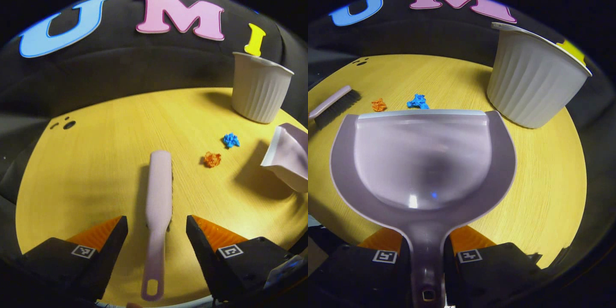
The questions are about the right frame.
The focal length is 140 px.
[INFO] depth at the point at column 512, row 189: 22.6 cm
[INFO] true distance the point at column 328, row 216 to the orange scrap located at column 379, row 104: 27.6 cm
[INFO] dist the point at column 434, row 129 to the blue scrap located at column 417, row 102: 14.0 cm
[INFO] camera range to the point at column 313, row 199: 12.2 cm
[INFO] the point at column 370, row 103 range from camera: 25.1 cm
